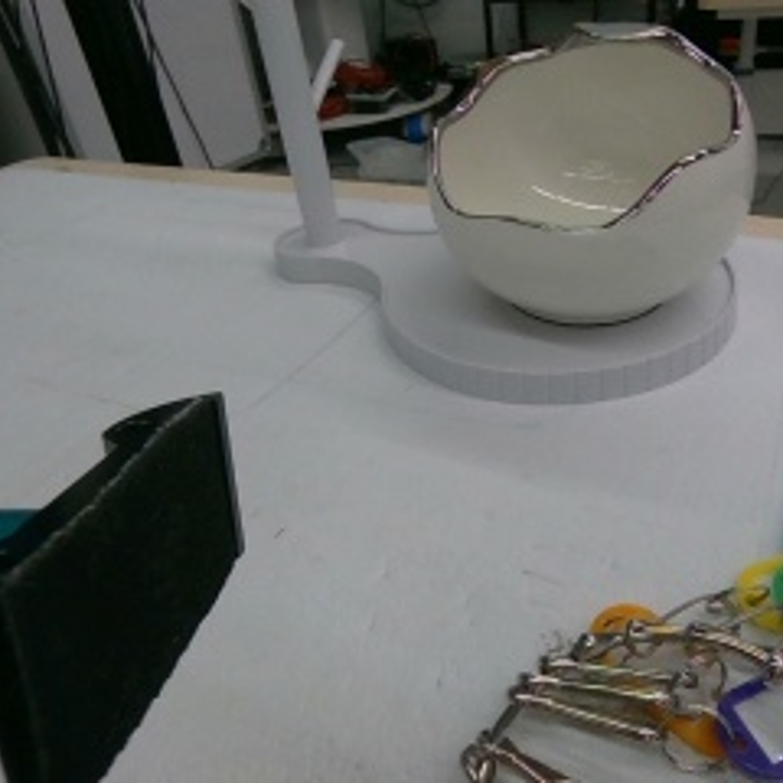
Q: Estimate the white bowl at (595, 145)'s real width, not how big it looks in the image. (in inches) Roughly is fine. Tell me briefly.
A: The true width of the white bowl at (595, 145) is 5 in.
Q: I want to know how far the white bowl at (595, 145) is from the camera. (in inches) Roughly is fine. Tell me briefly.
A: Relative to the camera, the white bowl at (595, 145) sits at a depth of 13 in.
